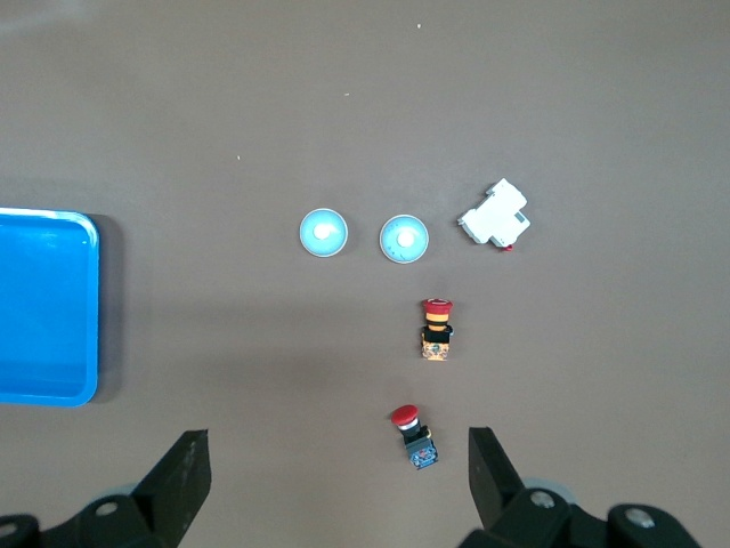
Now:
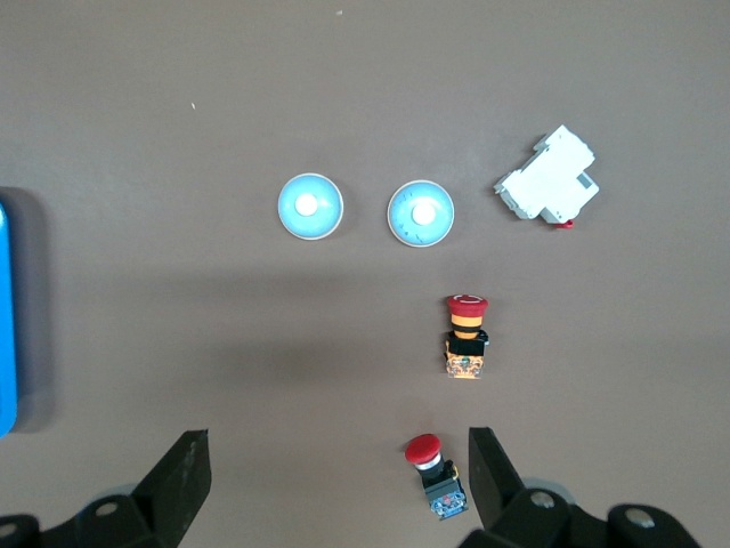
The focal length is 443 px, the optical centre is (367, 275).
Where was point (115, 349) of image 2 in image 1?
[171, 338]
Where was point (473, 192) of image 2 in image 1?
[442, 223]
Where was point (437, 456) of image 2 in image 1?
[415, 419]
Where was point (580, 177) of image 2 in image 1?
[516, 214]
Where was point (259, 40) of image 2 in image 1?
[288, 112]
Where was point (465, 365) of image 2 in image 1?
[436, 350]
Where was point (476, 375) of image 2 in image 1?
[444, 358]
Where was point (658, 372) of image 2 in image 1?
[579, 358]
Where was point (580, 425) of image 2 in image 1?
[522, 398]
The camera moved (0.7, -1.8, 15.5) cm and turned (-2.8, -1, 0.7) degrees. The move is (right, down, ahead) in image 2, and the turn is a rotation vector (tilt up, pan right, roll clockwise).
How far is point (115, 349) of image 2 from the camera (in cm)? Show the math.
In image 1: (171, 338)
Lens distortion: small
Without the rotation = (171, 338) rotated by (2.8, 1, -0.7) degrees = (182, 318)
Shift in x = 182 - 115 = 67 px
Pixels from centre = 182 - 367 = -185 px
Depth = (focal length × move right - pixels from centre × move ahead) / shift = (443 × 0.7 - (-185) × 15.5) / 67 = (310.1 - (-2867.5)) / 67 = 3177.6 / 67 = 47.4 cm
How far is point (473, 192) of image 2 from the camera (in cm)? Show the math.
In image 1: (442, 223)
Lens distortion: small
Without the rotation = (442, 223) rotated by (2.8, 1, -0.7) degrees = (450, 200)
Shift in x = 450 - 473 = -23 px
Pixels from centre = 450 - 367 = 83 px
Depth = (focal length × move right - pixels from centre × move ahead) / shift = (443 × 0.7 - 83 × 15.5) / (-23) = (310.1 - 1286.5) / (-23) = -976.4 / (-23) = 42.5 cm
